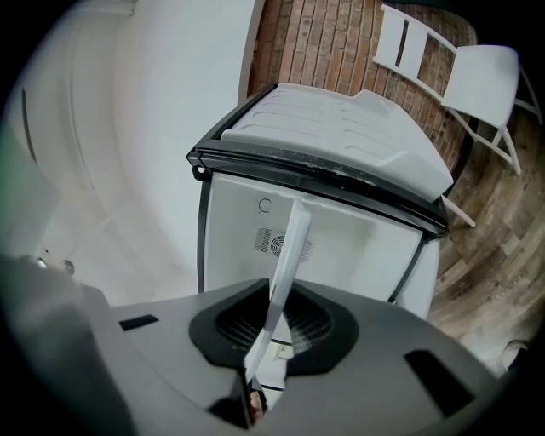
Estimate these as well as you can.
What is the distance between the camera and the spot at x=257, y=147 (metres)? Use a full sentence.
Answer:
The distance from the camera to the spot at x=257, y=147 is 0.152 metres.
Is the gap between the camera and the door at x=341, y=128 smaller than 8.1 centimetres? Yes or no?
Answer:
no
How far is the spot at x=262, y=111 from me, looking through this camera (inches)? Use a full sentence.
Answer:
In this image, the depth of the spot at x=262, y=111 is roughly 8.7 inches.
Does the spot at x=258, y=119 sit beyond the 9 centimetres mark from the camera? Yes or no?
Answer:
yes
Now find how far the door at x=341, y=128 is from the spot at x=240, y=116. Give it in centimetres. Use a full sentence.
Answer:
The 3D distance between the spot at x=240, y=116 and the door at x=341, y=128 comes to 19.3 centimetres.
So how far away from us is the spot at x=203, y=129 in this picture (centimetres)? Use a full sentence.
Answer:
The distance from the camera to the spot at x=203, y=129 is 59.6 centimetres.
